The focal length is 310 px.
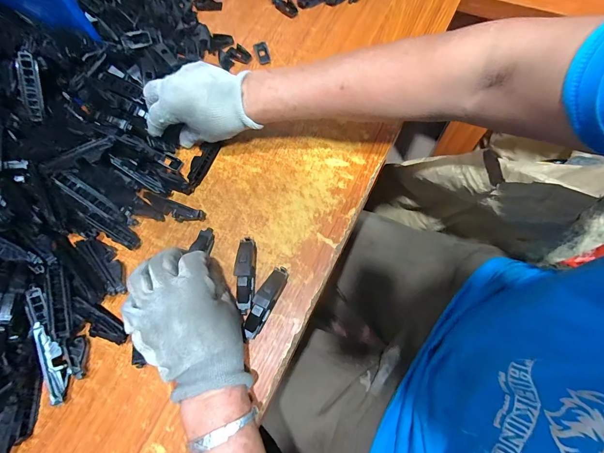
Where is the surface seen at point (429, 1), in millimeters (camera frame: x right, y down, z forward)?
(194, -345, 480)

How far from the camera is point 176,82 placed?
329mm

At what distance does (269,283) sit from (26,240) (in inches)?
10.41

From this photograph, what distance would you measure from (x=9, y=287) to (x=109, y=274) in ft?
0.315

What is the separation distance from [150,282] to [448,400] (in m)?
0.311

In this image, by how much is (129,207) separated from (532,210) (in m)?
0.460

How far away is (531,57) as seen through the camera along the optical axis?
0.739 ft

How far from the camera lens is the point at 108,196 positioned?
1.168 ft

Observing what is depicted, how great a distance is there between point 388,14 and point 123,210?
46.5 cm

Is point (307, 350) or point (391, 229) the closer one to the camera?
point (307, 350)

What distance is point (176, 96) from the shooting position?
12.83 inches

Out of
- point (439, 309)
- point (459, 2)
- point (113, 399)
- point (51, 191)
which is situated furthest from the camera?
point (459, 2)

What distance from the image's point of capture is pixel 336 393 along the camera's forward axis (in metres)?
0.389

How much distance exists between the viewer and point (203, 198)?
0.389m

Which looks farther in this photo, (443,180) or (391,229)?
(391,229)

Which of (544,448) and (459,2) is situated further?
(459,2)

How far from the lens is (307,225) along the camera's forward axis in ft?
1.199

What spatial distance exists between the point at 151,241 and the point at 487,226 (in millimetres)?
464

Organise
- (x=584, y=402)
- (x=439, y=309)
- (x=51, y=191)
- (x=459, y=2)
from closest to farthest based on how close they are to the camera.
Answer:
(x=584, y=402) < (x=51, y=191) < (x=439, y=309) < (x=459, y=2)

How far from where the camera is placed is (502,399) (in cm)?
24.9

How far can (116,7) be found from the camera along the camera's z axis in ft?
1.490

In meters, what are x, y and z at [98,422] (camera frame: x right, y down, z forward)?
(-0.201, 0.194, 0.310)

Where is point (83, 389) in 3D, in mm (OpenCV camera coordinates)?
(-223, 167, 321)
